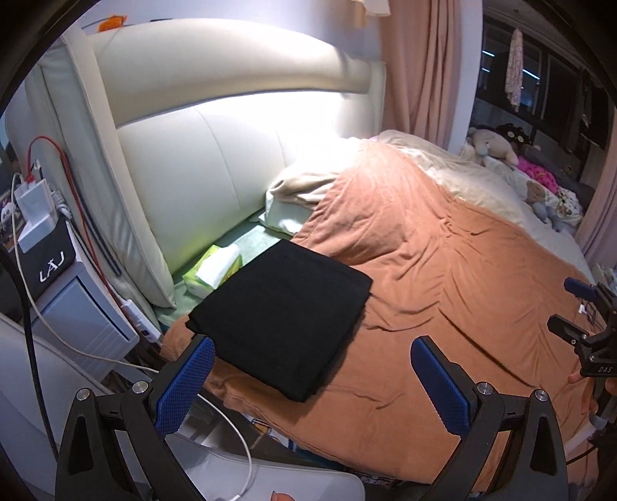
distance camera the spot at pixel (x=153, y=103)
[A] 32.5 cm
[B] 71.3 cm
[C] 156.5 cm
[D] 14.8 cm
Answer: A
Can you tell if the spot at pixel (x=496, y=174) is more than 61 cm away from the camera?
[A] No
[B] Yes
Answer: B
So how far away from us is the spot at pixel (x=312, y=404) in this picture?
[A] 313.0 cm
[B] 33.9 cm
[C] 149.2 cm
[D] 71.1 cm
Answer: B
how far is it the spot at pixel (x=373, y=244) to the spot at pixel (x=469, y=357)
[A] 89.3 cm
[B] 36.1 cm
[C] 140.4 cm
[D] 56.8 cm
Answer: B
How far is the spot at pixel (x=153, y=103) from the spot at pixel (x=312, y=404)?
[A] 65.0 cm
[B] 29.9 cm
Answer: A
